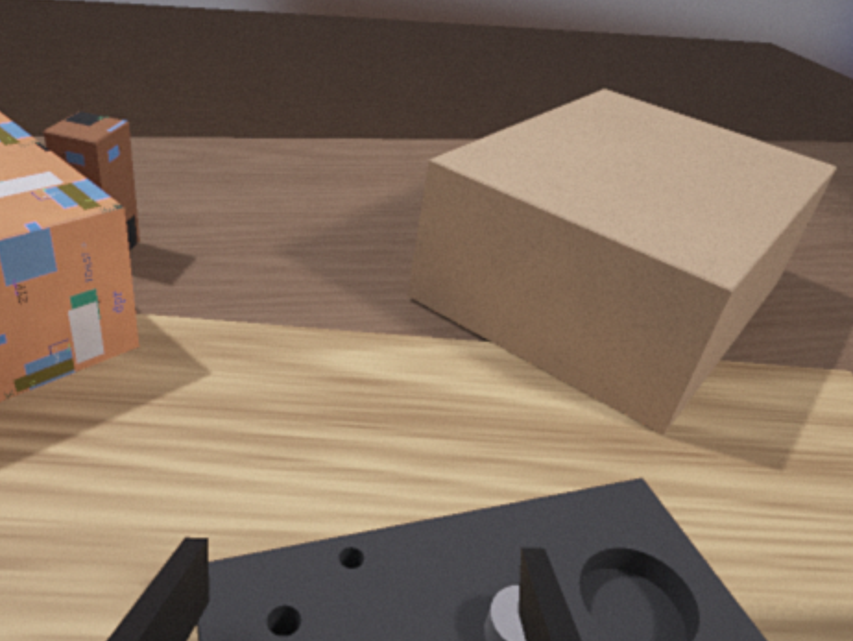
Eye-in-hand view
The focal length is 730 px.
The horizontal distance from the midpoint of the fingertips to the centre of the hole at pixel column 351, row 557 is 4.8cm.
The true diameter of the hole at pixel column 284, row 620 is 1.0cm.
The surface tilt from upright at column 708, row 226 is 90 deg.
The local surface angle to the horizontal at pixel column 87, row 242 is 90 deg.
